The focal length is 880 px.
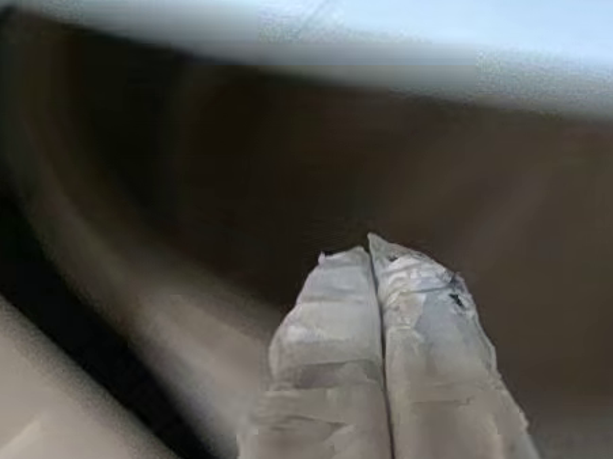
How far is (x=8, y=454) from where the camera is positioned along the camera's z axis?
0.27 m

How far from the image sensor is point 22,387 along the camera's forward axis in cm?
29.2

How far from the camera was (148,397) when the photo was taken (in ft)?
0.91

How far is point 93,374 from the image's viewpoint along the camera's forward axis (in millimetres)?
288

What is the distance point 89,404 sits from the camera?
0.918 feet

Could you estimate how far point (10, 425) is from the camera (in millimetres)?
283
